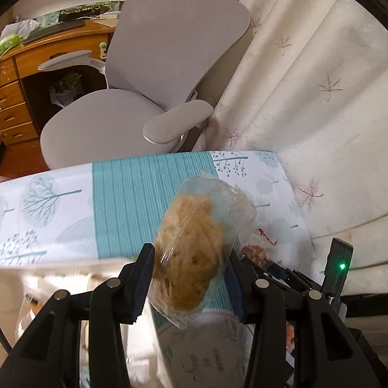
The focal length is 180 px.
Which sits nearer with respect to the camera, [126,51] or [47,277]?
[47,277]

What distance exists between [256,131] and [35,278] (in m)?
0.514

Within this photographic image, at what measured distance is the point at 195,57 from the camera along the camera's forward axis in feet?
1.421

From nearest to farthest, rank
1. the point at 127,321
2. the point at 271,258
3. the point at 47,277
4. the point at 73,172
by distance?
the point at 127,321
the point at 47,277
the point at 73,172
the point at 271,258

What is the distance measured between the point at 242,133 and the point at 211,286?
16.12 inches

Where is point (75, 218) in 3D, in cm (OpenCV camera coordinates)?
(-18.5, 3.7, 24.5)

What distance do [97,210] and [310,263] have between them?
0.452 m

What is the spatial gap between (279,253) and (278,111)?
28.6 centimetres

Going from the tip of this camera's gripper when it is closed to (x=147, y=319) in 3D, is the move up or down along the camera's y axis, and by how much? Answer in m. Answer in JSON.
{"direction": "down", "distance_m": 0.135}

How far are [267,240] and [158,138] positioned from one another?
0.284 metres

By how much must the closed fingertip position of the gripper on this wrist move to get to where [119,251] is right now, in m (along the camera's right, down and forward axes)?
(-0.104, 0.043, 0.118)

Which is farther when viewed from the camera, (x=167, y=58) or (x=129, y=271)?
(x=167, y=58)

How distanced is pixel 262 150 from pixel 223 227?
15.13 inches

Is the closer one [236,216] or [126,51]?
[236,216]

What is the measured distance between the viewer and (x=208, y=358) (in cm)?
20.6

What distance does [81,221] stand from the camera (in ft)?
0.807

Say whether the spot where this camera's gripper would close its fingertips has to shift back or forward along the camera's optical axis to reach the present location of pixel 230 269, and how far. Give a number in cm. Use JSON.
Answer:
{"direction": "back", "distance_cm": 2.7}

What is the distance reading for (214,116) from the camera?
0.546 meters

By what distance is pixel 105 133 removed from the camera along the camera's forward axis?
546mm

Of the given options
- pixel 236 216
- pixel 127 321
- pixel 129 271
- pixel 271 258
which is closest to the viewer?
pixel 127 321

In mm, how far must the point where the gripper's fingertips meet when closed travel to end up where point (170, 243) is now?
18

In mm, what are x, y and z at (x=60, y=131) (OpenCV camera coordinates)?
(-467, -230, 499)

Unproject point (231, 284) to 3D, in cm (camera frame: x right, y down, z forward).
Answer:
(2.2, 5.1, 9.4)

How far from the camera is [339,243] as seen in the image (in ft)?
0.480

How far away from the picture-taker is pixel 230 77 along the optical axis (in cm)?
44.0

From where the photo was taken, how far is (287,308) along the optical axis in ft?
0.213

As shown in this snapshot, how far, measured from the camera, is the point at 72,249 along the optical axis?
224 mm
